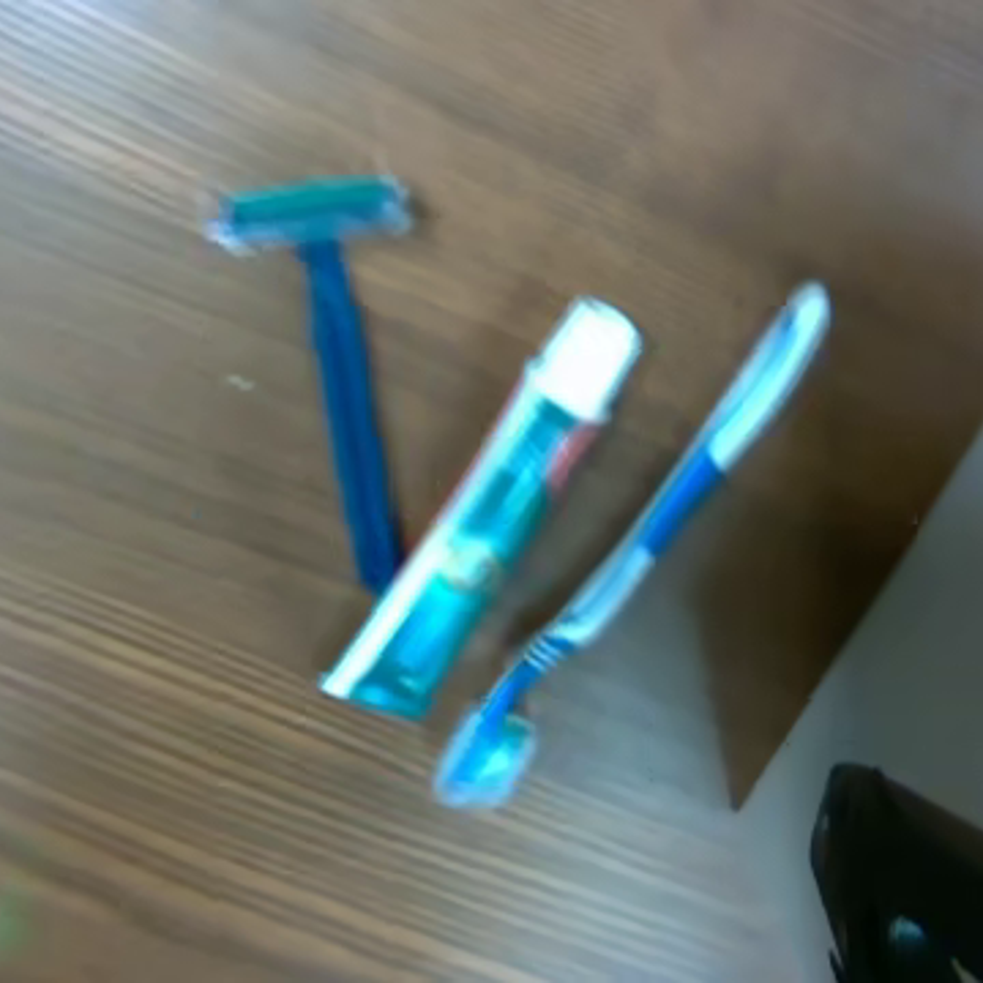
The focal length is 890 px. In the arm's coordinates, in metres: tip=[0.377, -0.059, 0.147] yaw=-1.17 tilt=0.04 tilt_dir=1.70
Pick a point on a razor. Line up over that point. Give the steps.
Razor: at (334, 331)
Going straight down, the gripper lands at: (419, 366)
Offset right in the picture ≈ -0.022 m
Offset up in the picture ≈ 0.010 m
Picture right, in the arm's axes = (cos(yaw), sin(yaw)) = (cos(-1.17), sin(-1.17)) = (0.390, -0.921)
Picture up, in the arm's axes = (-sin(yaw), cos(yaw)) = (0.921, 0.390)
Move = offset right × picture right + offset up × picture up = -0.022 × (0.390, -0.921) + 0.010 × (0.921, 0.390) = (0.001, 0.024) m
Goal = tip + move = (0.377, -0.059) + (0.001, 0.024) = (0.378, -0.035) m
Distance to move = √(0.001² + 0.024²) = 0.024 m
Lined up before moving (within 0.02 m)? 0.024 ≥ 0.02, so no
